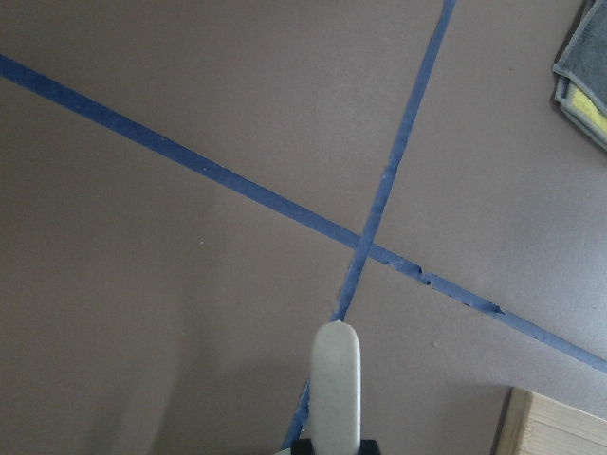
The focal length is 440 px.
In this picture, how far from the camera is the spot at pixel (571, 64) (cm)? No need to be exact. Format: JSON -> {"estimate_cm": 37}
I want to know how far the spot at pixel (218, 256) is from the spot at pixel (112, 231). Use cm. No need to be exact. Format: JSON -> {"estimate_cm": 6}
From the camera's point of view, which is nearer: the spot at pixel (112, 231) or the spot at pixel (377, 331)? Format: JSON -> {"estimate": "spot at pixel (112, 231)"}
